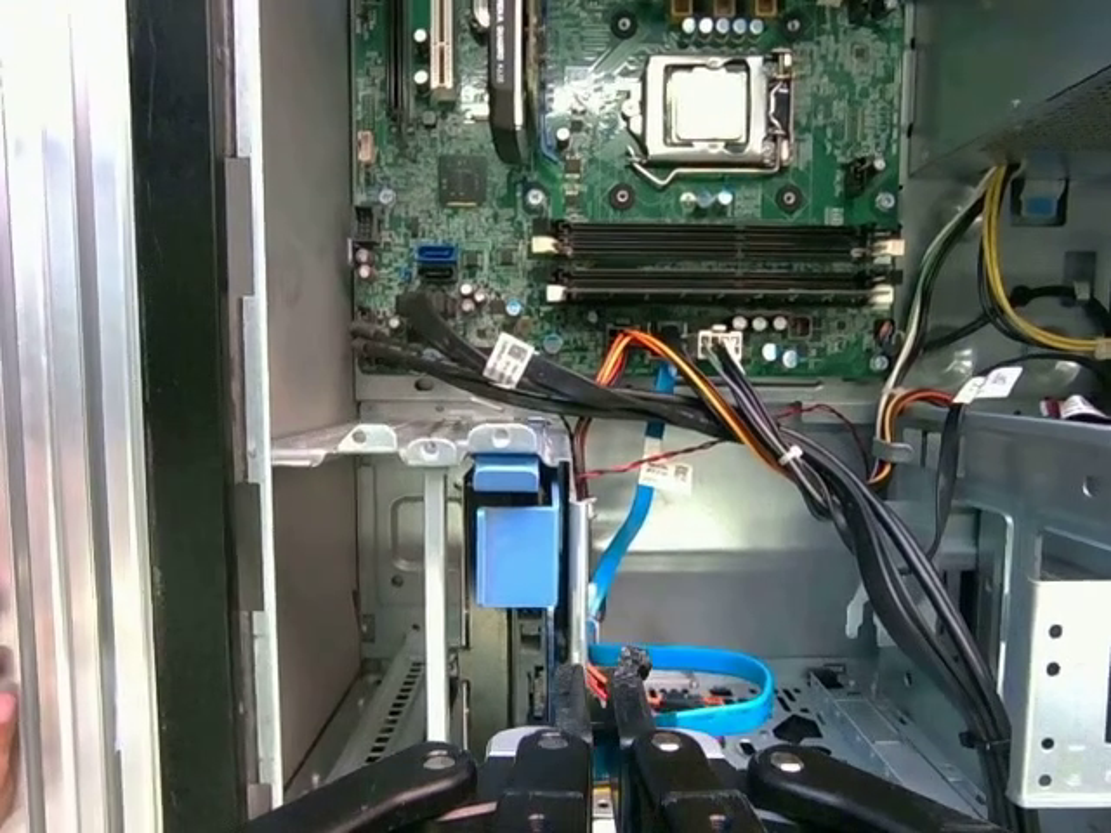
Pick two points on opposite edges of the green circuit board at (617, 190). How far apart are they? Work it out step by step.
Physical size: about 24.3 cm
Opposite edges: (353, 190), (898, 190)
Size in pixels = 898 - 353 = 545 px
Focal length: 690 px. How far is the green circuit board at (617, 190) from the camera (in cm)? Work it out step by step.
Depth = focal length * physical size / size in pixels = 690 * 24.3 / 545 = 30.8 cm
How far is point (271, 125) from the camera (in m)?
0.220
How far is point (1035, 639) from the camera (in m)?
0.173
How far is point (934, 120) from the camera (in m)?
0.294
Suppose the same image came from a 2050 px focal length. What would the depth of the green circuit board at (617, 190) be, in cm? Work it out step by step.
Depth = focal length * physical size / size in pixels = 2050 * 24.3 / 545 = 91.4 cm
